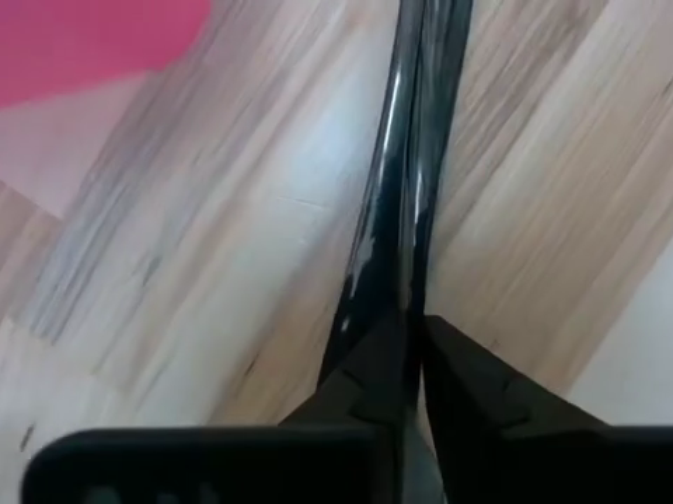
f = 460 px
**Question:** If I'm looking through this camera, how far away is the surface at <171, 125> (cm)? Return JSON.
**Answer:** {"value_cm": 10.9}

**Question:** Looking at this photo, what's the depth of the surface at <48, 69> (cm)? Return JSON.
**Answer:** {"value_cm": 11.1}

**Question:** How far into the scene is the surface at <626, 402>, counting from the camera (cm)? Return JSON.
**Answer:** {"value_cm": 10.1}

**Question:** What's the camera depth reading for the surface at <105, 426> (cm)? Return JSON.
**Answer:** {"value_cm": 11.8}

**Question:** Estimate how far from the lens the black fork at pixel <401, 182> is. I need it in cm. Return JSON.
**Answer:** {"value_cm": 9.8}

**Question:** How much distance lies between the surface at <48, 69> and the black fork at pixel <401, 182>, point to point (cm)? Return JSON.
**Answer:** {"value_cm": 8.7}

**Question:** How far back from the lens is the surface at <516, 240> (cm)? Return JSON.
**Answer:** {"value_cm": 9.7}

